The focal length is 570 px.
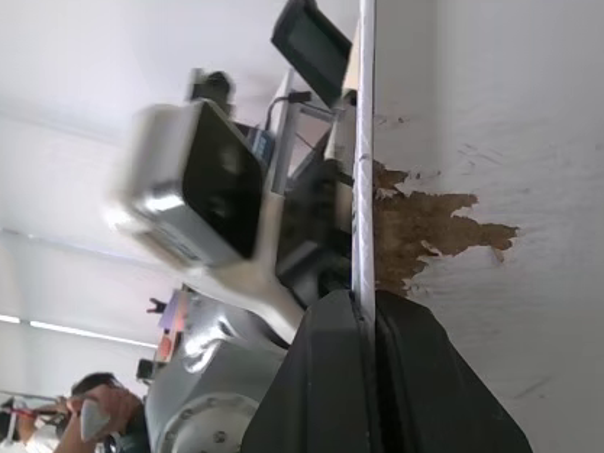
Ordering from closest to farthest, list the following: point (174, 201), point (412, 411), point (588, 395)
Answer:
point (412, 411), point (588, 395), point (174, 201)

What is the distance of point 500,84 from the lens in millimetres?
129

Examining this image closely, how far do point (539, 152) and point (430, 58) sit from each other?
3.3 centimetres

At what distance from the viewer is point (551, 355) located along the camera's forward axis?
0.106 meters

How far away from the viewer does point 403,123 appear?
123 mm

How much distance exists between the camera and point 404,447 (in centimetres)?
6.3

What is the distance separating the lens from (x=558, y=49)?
0.440 feet

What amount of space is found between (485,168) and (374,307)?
0.172ft

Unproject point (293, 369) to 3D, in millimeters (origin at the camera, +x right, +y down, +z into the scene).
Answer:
(-1, 18, 71)

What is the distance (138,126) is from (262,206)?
0.048 m

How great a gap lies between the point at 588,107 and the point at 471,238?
1.73 inches

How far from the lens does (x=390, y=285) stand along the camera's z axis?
0.356 ft

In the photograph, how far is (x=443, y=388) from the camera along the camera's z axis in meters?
0.067

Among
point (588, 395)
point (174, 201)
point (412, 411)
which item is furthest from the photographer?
point (174, 201)

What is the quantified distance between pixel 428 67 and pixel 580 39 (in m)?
0.038

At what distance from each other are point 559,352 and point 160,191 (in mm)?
108

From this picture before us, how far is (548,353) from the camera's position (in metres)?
0.106

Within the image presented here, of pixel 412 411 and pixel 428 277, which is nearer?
pixel 412 411

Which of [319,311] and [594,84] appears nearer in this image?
[319,311]

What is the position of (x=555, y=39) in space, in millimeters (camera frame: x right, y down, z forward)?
(60, -44, 135)

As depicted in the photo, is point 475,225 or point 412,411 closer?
point 412,411

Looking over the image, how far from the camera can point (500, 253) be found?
11.1cm

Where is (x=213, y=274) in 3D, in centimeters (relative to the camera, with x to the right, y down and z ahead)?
(-2.9, 1.6, 18.6)
